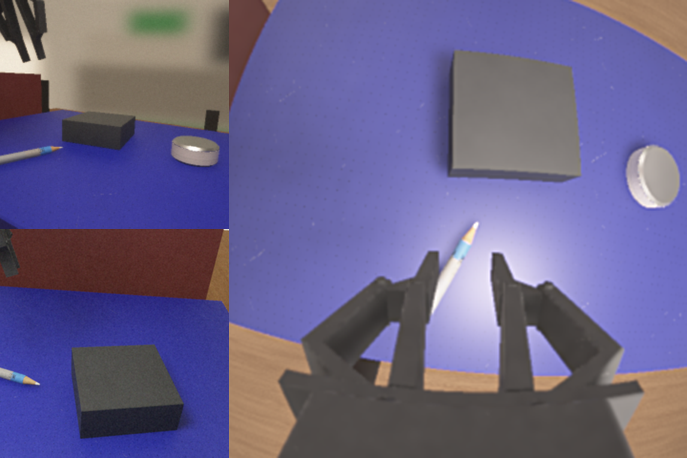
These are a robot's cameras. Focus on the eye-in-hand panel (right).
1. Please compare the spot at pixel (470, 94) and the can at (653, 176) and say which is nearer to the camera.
The nearer one is the spot at pixel (470, 94).
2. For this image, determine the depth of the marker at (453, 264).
Around 32.2 centimeters.
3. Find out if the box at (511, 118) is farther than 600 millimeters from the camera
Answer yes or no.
no
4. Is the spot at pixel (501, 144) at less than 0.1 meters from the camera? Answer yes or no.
no
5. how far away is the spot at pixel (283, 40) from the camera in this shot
The camera is 30.9 centimeters from the spot at pixel (283, 40).
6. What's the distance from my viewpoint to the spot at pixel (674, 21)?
It's 146.0 centimeters away.
